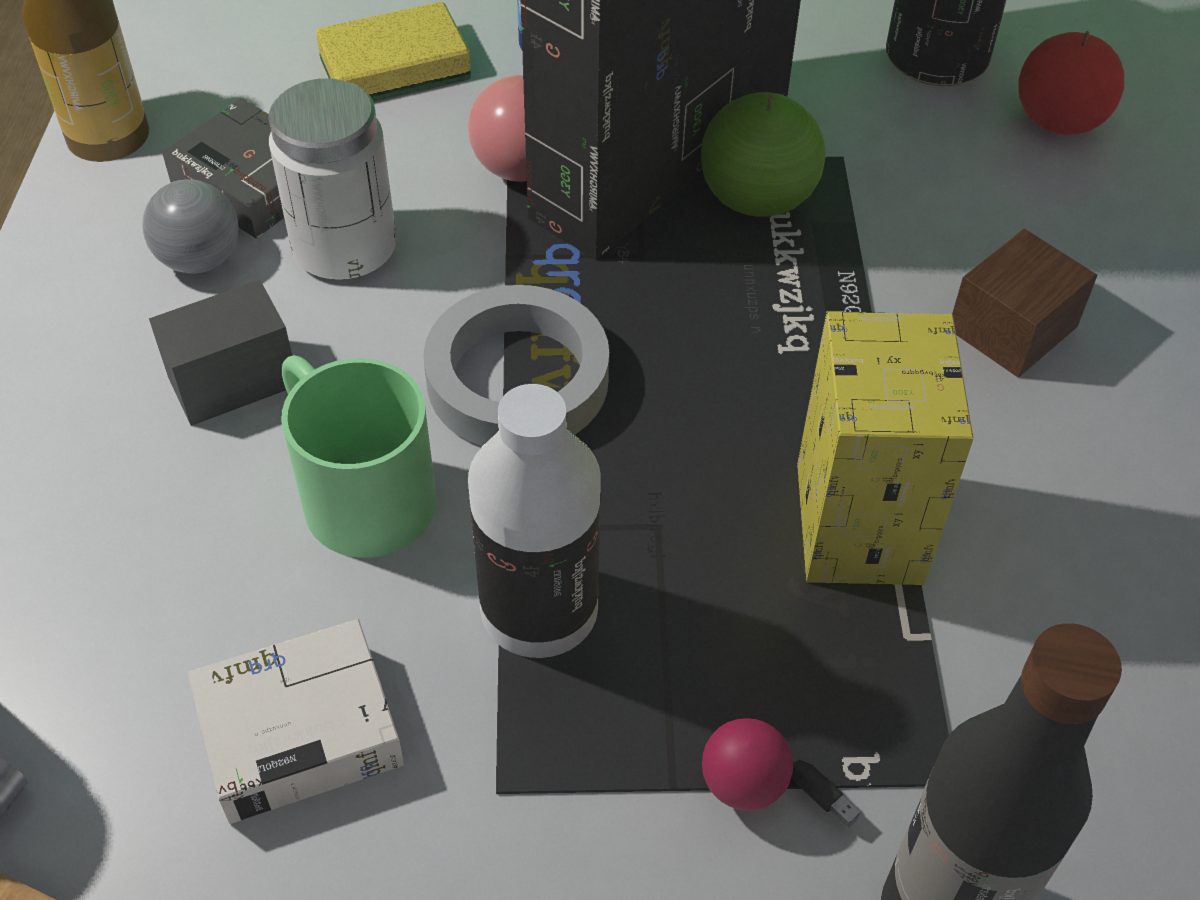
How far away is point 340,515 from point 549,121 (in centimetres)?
27.1

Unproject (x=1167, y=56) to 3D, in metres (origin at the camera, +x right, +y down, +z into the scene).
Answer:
(0.406, -0.281, 1.083)

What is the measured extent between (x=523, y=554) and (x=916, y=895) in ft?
0.747

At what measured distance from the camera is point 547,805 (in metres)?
0.728

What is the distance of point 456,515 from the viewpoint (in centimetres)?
83.1

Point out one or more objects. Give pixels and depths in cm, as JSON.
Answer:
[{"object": "ball", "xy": [747, 764], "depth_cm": 69.5}, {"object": "sponge", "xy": [396, 51], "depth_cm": 103.6}]

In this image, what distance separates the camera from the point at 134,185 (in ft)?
3.242

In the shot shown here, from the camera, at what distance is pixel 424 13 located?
106.2 cm

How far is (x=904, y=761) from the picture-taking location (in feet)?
2.433

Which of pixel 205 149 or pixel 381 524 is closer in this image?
pixel 381 524

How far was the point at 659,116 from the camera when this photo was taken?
91.2cm

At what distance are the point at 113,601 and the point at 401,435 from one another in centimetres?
17.5

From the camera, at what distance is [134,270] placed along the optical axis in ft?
3.089

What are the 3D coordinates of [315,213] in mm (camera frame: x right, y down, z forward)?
(-167, -139, 888)

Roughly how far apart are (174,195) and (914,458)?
469 millimetres

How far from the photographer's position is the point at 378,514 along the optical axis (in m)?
0.785

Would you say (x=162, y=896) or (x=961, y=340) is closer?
(x=162, y=896)

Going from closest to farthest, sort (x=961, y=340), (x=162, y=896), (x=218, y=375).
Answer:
(x=162, y=896)
(x=218, y=375)
(x=961, y=340)
